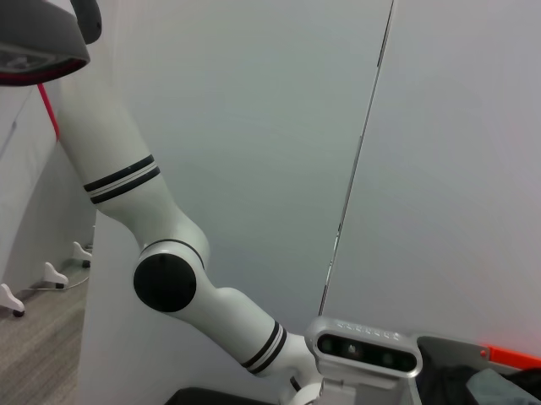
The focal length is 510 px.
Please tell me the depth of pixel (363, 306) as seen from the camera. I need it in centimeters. Close to 83.1 cm.
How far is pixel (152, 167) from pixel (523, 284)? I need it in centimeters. Around 60.4 cm, point to point.
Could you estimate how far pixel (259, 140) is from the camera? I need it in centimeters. 79.5 cm or so.
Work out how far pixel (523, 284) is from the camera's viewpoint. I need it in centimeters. Roughly 80.3 cm from the viewpoint.
